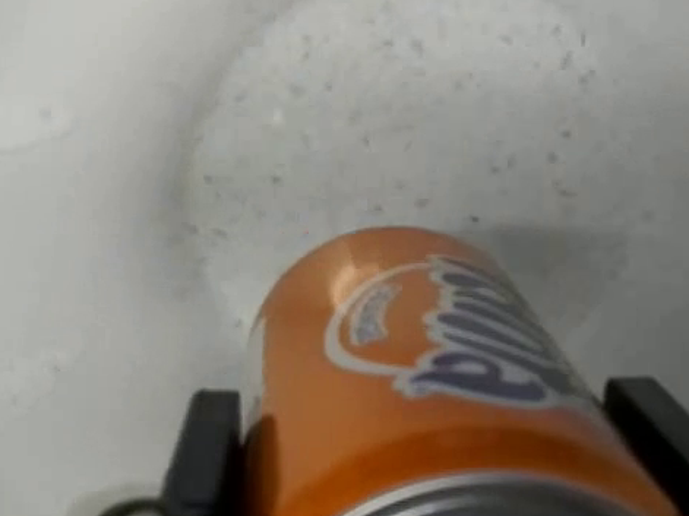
Q: The orange Fanta can at (435, 398) — depth? (Unit: centimeters)
A: 13.8 cm.
Q: Point (152, 249) — depth? (Unit: centimeters)
A: 24.9 cm.
Q: Point (362, 84) — depth? (Unit: centimeters)
A: 24.5 cm.
Q: Point (189, 389) — depth? (Unit: centimeters)
A: 25.8 cm.
Q: Point (87, 119) — depth? (Unit: centimeters)
A: 22.1 cm.
